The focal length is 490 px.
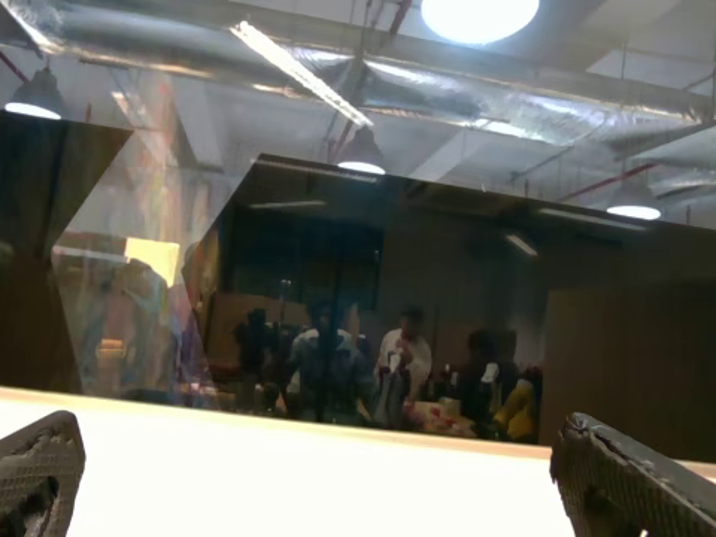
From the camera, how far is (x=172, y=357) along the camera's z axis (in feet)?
2.432

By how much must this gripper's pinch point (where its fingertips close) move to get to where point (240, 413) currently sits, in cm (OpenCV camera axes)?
(-17.7, 19.7, 66.1)

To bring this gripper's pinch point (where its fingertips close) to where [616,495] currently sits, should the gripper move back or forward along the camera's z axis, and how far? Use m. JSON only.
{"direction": "back", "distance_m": 0.018}

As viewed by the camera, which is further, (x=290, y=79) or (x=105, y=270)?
(x=290, y=79)

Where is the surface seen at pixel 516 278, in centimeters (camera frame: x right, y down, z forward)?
(28.0, 1.7, 88.9)

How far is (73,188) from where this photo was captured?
2.395ft

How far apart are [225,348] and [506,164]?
1.989 feet

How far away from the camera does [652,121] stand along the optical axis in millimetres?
1020

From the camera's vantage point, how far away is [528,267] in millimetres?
897

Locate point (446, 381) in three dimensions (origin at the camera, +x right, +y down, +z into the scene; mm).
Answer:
(148, 191, 836)

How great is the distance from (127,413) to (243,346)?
200 mm

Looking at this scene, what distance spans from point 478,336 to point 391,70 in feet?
1.644

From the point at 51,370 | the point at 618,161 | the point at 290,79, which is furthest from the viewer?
the point at 618,161

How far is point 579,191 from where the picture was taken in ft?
3.141

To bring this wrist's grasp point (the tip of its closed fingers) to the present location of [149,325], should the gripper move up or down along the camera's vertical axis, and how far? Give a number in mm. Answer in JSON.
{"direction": "down", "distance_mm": 57}

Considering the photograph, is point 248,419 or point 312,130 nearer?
point 248,419

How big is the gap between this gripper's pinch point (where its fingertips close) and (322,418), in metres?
0.720

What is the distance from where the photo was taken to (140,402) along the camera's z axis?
0.724 meters

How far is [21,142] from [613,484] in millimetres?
891

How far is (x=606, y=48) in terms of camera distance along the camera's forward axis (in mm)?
1004

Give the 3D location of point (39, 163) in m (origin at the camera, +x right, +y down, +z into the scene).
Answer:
(-0.505, -0.167, 0.722)

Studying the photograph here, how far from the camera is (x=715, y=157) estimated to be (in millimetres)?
1037

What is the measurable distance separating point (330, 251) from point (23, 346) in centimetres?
50.3

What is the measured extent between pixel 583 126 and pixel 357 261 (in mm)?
536

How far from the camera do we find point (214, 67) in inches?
32.05

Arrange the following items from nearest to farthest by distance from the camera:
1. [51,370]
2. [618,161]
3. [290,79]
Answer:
[51,370] → [290,79] → [618,161]
